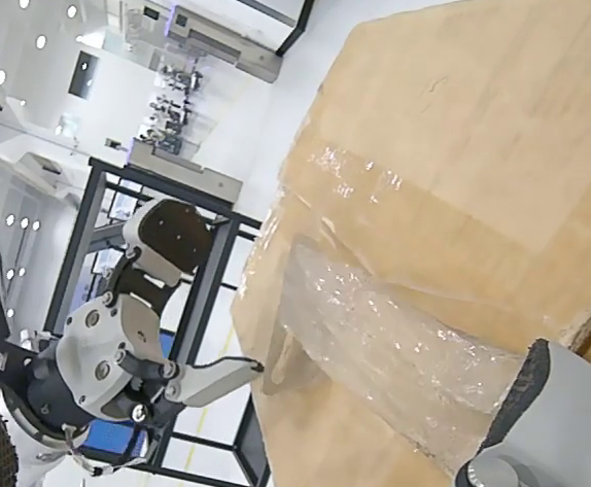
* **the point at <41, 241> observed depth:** 17.6 feet.
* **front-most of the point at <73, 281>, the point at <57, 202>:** The point at <73, 281>.
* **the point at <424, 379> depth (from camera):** 0.5 feet.
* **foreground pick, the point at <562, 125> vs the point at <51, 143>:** The point at <562, 125>.
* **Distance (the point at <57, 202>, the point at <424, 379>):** 19.6 feet.
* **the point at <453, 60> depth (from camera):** 0.8 feet.
